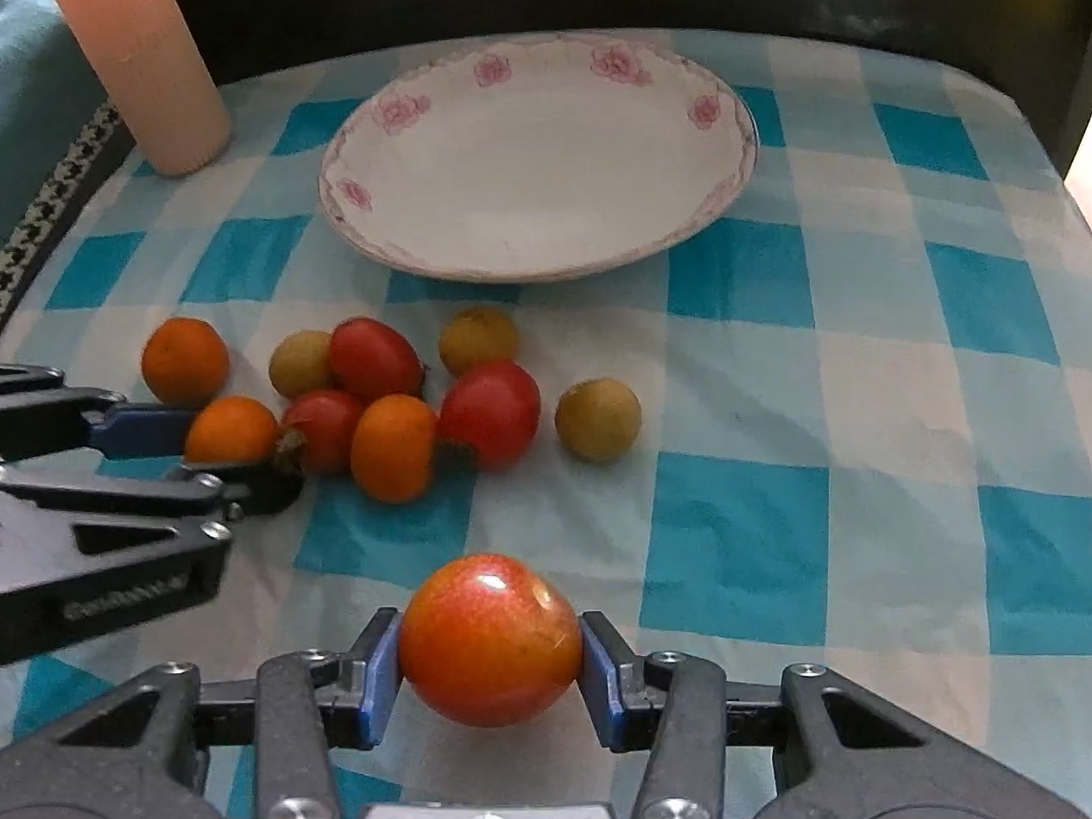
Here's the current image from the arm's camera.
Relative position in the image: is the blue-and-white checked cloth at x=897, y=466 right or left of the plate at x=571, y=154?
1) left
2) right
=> 2
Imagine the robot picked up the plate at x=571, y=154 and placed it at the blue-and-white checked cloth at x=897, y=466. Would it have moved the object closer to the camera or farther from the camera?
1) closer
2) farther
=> 1
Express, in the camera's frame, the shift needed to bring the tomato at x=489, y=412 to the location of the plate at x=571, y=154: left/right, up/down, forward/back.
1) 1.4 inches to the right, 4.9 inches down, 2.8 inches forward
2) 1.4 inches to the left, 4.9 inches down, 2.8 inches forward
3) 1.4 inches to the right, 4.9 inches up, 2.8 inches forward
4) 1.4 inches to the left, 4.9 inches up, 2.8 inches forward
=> 3
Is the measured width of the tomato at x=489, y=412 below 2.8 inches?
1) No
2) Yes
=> 2
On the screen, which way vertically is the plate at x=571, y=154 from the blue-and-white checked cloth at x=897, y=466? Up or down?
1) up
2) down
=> 1
